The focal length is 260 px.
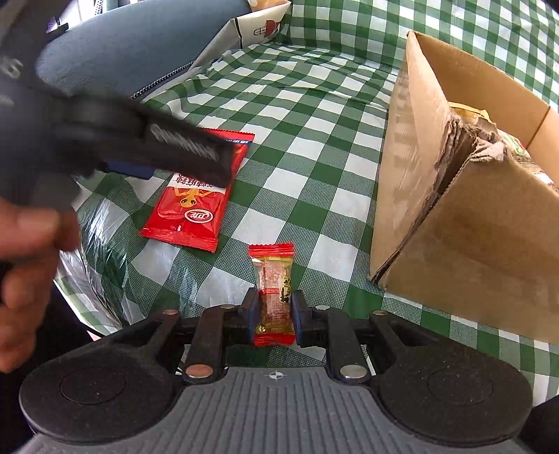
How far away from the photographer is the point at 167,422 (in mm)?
38

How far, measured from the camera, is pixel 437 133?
0.09m

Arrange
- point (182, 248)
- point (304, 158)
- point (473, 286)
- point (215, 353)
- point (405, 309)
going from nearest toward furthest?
point (215, 353) < point (473, 286) < point (405, 309) < point (182, 248) < point (304, 158)

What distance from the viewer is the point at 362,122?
1.023ft

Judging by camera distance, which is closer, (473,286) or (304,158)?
(473,286)

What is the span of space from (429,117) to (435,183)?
4.0cm

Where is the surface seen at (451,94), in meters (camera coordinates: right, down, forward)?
(0.275, -0.221, 0.298)

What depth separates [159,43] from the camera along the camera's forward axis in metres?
0.27

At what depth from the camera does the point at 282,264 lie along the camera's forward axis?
12.8cm

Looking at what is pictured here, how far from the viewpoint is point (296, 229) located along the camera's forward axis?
8.16 inches

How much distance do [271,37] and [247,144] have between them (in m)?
0.42

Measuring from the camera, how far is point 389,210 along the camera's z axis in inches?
6.79

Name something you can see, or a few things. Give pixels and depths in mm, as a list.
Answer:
- open cardboard box (471,195): 88 mm
- small candy bar (273,290): 125 mm

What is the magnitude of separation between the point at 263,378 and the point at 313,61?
52.3 cm

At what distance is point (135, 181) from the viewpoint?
22.2 cm

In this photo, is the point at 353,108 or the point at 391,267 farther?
the point at 353,108

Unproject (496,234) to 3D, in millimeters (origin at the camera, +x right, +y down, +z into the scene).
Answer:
(107, 0, 94)

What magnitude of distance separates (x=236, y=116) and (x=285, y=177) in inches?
5.01
